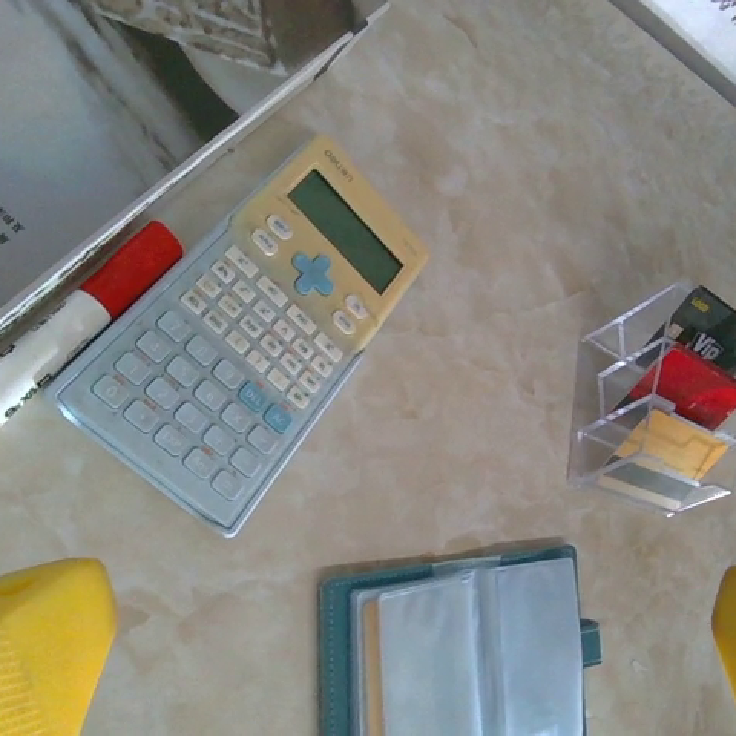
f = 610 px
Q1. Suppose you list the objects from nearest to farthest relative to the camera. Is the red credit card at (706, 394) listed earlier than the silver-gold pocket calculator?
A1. no

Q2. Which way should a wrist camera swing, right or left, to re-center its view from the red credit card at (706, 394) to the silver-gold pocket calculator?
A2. left

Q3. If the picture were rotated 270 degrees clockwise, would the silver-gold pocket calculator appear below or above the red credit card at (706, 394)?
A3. below

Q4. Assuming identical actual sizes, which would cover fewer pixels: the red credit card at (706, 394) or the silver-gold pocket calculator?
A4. the red credit card

